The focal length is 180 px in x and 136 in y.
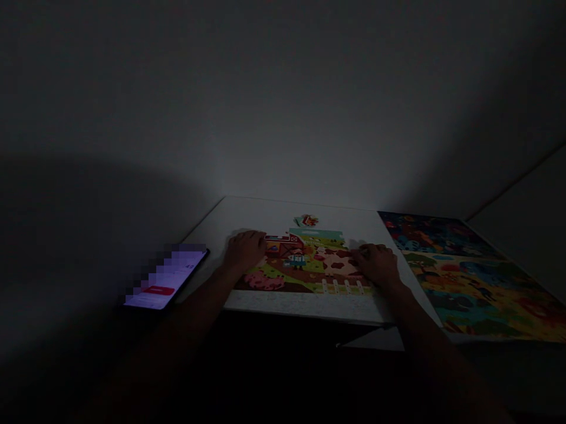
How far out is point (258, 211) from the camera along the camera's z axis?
61.6 centimetres

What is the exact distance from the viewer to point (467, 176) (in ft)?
1.86

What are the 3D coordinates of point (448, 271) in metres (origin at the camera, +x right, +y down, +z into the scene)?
(0.416, 0.200, 0.429)

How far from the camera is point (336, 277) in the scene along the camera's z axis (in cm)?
39.5

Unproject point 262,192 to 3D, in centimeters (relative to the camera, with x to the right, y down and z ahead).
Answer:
(-7.4, -9.4, 70.2)

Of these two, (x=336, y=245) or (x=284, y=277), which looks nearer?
(x=284, y=277)

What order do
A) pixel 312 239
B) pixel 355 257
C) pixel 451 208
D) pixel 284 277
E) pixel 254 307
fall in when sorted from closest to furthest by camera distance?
1. pixel 254 307
2. pixel 284 277
3. pixel 355 257
4. pixel 312 239
5. pixel 451 208

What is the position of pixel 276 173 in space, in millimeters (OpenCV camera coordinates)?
(-24, -186, 683)

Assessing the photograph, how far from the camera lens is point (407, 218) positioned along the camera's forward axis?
63.9 cm

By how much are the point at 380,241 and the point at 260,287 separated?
1.211 feet

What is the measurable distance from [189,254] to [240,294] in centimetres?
15.1

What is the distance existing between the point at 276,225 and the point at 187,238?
0.778 ft

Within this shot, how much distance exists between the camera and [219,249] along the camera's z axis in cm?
45.3

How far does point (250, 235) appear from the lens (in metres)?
0.45

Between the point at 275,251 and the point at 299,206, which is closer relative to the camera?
the point at 275,251

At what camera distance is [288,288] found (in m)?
0.37

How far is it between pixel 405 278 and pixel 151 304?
19.95 inches

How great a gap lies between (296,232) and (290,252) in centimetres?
9.4

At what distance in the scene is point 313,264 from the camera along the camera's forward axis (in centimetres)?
42.4

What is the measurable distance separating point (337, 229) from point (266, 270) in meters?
0.27

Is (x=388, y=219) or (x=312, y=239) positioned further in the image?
(x=388, y=219)

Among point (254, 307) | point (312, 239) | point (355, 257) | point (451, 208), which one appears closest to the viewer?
point (254, 307)

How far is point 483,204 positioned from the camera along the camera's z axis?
57.7 cm
